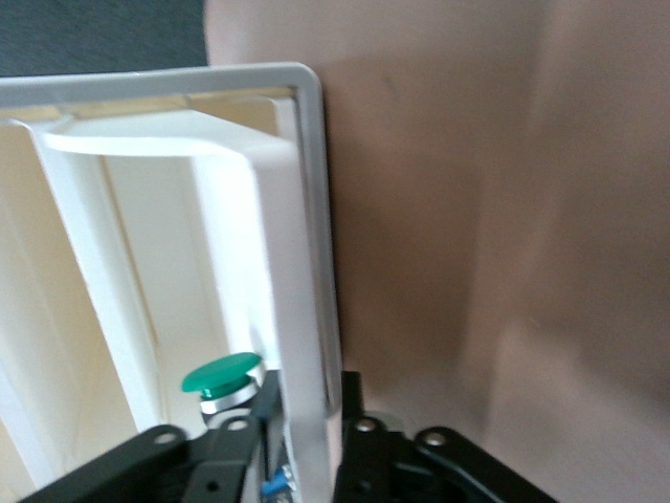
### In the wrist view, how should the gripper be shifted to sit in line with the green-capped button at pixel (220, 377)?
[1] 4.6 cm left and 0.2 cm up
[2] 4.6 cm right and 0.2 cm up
[1] 4.6 cm left and 0.2 cm up

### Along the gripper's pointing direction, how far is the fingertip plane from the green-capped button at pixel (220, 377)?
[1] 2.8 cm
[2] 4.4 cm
[1] 2.8 cm

